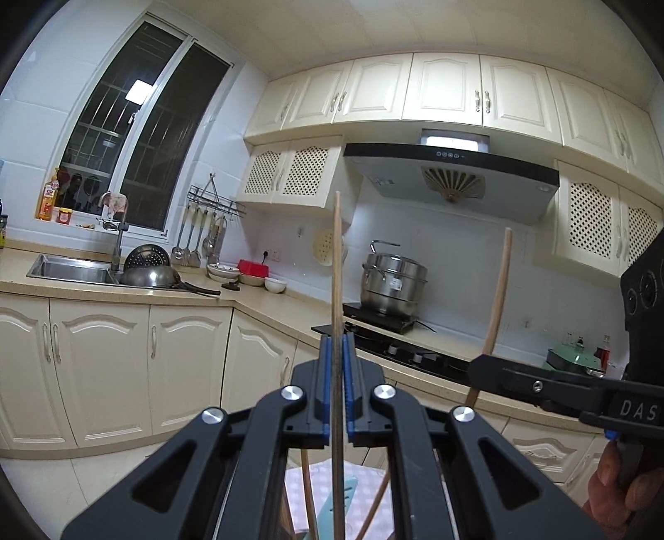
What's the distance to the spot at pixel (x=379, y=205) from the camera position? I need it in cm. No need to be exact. 146 centimeters
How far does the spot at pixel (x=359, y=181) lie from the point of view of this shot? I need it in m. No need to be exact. 1.49 meters
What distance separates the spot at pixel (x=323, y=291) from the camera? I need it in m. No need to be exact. 1.60 meters
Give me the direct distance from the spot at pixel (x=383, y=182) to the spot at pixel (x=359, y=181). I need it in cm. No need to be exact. 27 centimeters
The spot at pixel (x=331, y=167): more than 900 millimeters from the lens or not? Yes
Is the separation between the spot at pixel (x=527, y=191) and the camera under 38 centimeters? No
